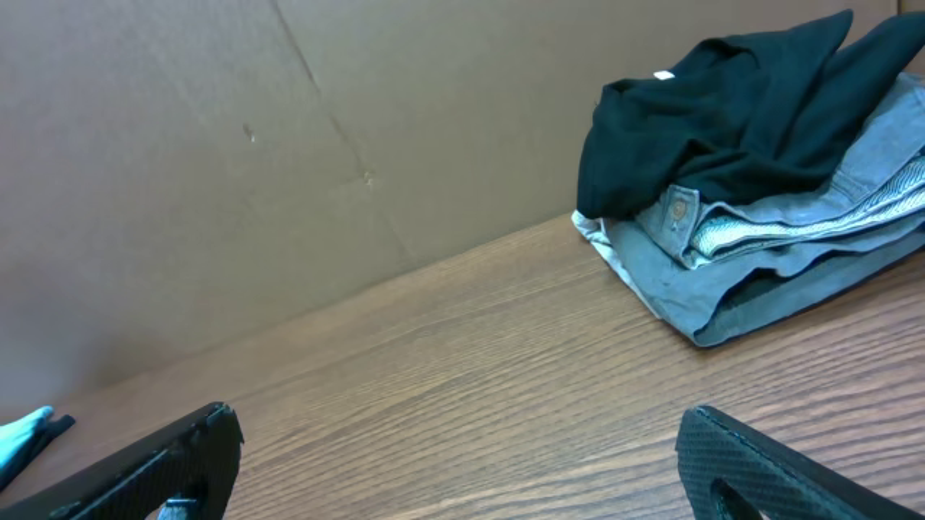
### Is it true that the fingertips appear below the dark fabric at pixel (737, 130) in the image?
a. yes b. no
a.

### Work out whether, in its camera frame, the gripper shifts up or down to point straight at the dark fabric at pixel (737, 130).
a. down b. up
b.

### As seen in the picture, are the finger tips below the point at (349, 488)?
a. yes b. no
b.

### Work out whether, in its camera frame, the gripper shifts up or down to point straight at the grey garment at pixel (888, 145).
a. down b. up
b.

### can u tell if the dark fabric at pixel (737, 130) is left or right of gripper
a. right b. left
a.

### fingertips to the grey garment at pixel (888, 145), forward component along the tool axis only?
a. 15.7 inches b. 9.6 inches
b.

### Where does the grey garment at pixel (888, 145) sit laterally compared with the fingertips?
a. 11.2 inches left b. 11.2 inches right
b.

